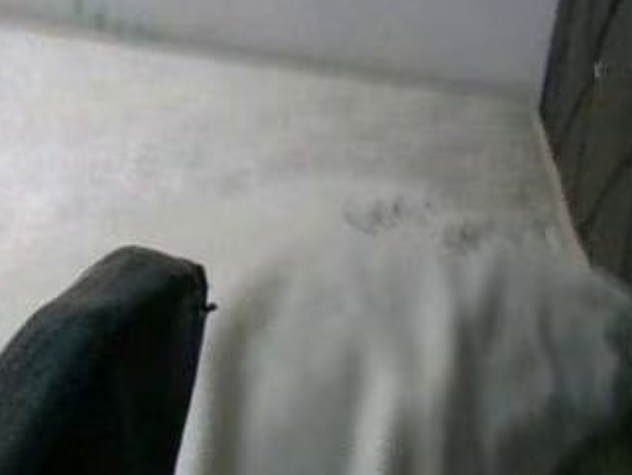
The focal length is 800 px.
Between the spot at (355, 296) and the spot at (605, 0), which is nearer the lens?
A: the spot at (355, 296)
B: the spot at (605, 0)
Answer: A
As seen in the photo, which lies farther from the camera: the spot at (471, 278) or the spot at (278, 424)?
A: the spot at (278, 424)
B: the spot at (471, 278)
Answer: B
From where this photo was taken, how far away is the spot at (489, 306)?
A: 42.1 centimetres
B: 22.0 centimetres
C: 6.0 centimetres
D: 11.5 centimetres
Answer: A
